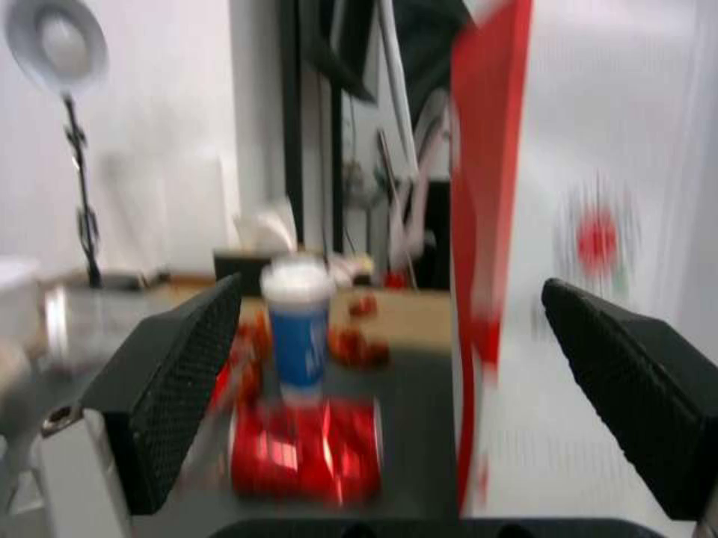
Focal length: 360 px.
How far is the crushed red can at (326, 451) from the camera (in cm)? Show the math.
Real size ≈ 13.7 cm
Edge pixels: (229, 448), (381, 454)
Size in the image = √((381 − 229)² + (454 − 448)²) = 152 px
Distance = focal length × real size / size in the image = 360 × 13.7 / 152 = 32.4 cm
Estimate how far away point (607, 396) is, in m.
0.092
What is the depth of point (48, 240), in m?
0.992
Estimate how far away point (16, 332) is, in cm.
57.7
